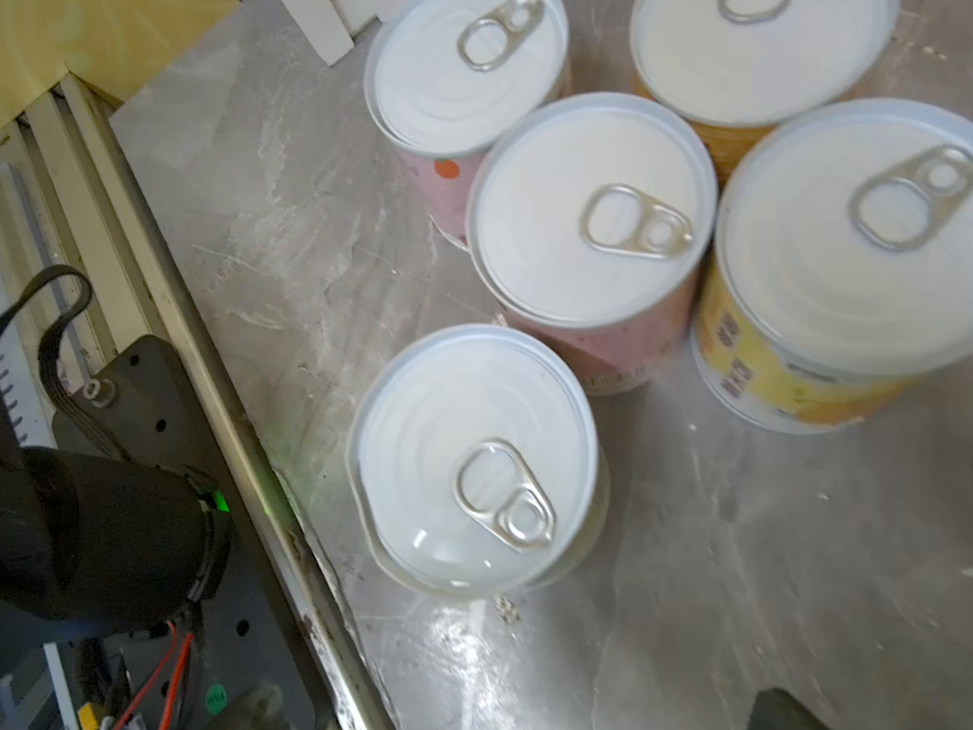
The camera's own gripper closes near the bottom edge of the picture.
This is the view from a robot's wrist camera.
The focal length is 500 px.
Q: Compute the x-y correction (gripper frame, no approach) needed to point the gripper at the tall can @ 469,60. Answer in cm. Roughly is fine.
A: 1 centimetre left, 12 centimetres up
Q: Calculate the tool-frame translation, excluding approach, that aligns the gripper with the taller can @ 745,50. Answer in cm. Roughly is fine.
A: 7 centimetres right, 12 centimetres up
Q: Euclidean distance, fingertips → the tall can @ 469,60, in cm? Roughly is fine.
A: 19 centimetres
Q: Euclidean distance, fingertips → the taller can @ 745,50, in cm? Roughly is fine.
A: 19 centimetres
